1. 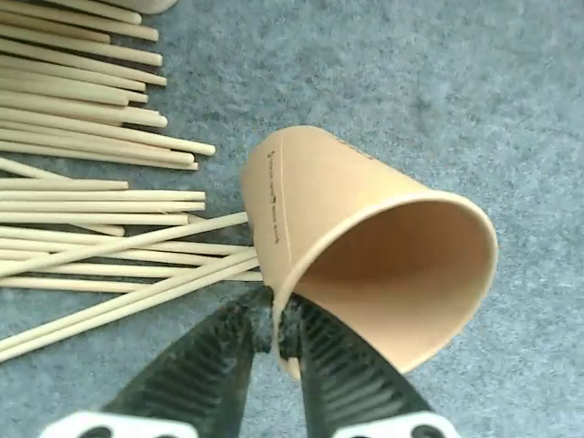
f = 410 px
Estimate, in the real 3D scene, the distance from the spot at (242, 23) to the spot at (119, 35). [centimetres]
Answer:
A string stretched from the spot at (242, 23) to the spot at (119, 35) would measure 6.2 cm.
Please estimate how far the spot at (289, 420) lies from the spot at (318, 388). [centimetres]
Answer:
Measured in 3D, the distance from the spot at (289, 420) to the spot at (318, 388) is 17.2 cm.
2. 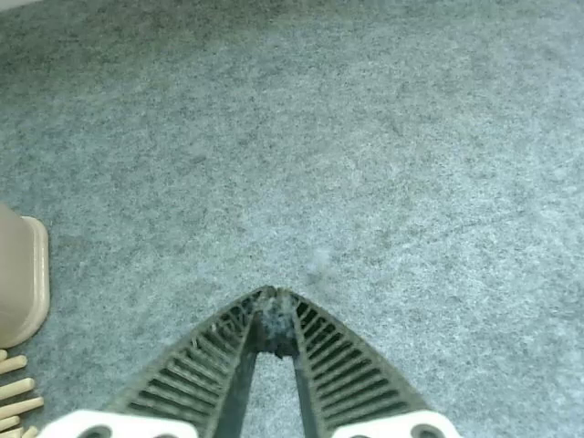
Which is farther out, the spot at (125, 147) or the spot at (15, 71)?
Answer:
Of the spot at (125, 147) and the spot at (15, 71), the one with the larger depth is the spot at (15, 71).
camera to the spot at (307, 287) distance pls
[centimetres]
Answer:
Along the camera's viewing axis, the spot at (307, 287) is 20.4 cm out.
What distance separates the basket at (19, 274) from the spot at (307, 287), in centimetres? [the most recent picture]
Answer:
The Euclidean distance from the basket at (19, 274) to the spot at (307, 287) measures 13.7 cm.
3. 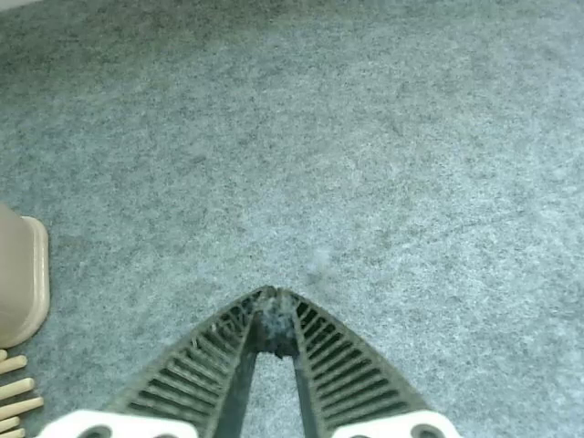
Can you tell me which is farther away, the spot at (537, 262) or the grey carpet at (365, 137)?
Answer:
Between the spot at (537, 262) and the grey carpet at (365, 137), the more distant from the lens is the grey carpet at (365, 137).
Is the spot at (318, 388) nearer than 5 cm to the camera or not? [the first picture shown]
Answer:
Nope.
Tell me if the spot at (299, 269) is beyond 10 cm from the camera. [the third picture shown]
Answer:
Yep.
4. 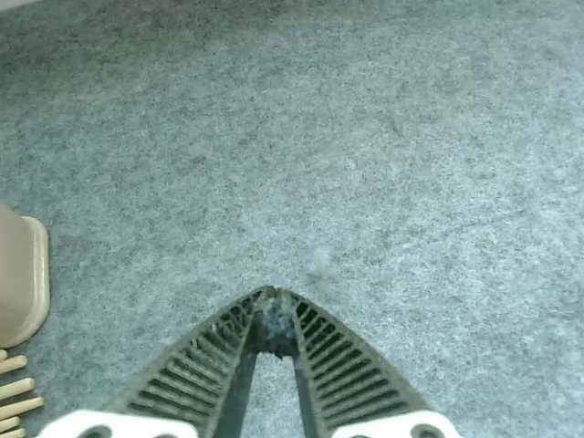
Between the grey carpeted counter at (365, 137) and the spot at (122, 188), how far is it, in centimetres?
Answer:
Between the spot at (122, 188) and the grey carpeted counter at (365, 137), the distance is 14.5 cm.
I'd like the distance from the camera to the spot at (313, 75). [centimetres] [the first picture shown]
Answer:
The z-distance from the camera to the spot at (313, 75) is 21.6 cm.
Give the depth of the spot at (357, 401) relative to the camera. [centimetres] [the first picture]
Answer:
The spot at (357, 401) lies at roughly 8.4 cm from the camera.
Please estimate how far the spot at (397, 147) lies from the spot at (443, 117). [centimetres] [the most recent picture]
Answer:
In the real scene, the spot at (397, 147) and the spot at (443, 117) are separated by 3.7 cm, point to point.
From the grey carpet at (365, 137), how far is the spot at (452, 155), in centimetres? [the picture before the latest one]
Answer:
The 3D distance between the grey carpet at (365, 137) and the spot at (452, 155) comes to 5.1 cm.
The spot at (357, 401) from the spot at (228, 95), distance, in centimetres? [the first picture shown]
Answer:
The real-world distance between the spot at (357, 401) and the spot at (228, 95) is approximately 17.3 cm.
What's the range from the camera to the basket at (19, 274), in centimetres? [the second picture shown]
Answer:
Looking through the camera, the basket at (19, 274) is about 19.6 cm away.
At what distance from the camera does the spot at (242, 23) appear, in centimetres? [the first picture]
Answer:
The z-distance from the camera to the spot at (242, 23) is 21.0 cm.
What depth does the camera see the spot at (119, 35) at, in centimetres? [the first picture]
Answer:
The spot at (119, 35) lies at roughly 20.6 cm from the camera.
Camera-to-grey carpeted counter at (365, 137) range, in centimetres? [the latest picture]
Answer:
The grey carpeted counter at (365, 137) appears at a camera distance of 24.8 cm.
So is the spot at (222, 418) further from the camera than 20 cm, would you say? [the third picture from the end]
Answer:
Nope.
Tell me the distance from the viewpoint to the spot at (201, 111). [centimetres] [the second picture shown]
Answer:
The camera sees the spot at (201, 111) at a depth of 26.4 cm.
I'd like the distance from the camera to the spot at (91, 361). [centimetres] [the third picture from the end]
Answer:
The camera's distance to the spot at (91, 361) comes out to 19.1 cm.
